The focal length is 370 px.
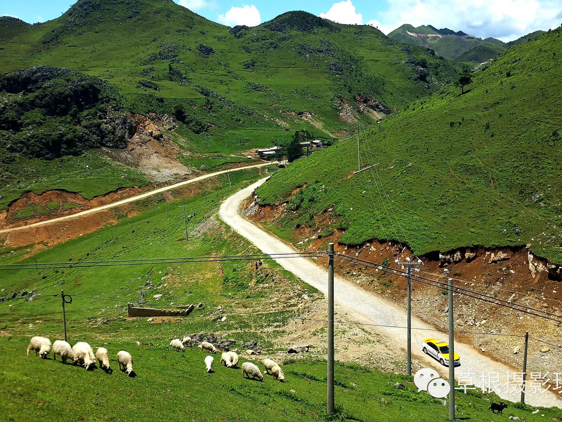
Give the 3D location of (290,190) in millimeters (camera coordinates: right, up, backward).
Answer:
(1593, 3745, -68426)

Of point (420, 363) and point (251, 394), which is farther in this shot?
point (420, 363)

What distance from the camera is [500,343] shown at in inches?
1284

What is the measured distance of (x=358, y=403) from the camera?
21508 mm

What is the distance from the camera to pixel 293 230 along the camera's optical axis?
58065mm

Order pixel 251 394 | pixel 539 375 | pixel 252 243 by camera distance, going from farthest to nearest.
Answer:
1. pixel 252 243
2. pixel 539 375
3. pixel 251 394

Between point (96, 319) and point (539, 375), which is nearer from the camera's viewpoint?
point (539, 375)

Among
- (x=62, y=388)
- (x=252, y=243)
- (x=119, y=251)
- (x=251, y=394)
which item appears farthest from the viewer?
(x=119, y=251)

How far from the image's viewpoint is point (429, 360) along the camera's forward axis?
3103 cm

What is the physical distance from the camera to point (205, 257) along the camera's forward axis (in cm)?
5583

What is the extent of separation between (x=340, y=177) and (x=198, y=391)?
49047 mm

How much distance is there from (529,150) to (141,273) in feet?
181

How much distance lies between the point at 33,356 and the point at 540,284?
3962 cm

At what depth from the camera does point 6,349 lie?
1931 cm

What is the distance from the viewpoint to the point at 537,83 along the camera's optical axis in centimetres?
6045

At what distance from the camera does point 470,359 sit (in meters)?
31.6

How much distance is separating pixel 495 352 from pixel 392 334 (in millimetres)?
7856

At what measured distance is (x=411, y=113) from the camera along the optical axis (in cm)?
7851

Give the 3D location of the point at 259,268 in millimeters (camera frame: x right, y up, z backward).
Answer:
(-2968, -7490, -48890)

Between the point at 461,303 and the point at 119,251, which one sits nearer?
the point at 461,303

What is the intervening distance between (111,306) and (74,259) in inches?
1191

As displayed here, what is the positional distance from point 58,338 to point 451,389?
113 feet

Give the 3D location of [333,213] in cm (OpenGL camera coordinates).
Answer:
(750, -39, -5490)
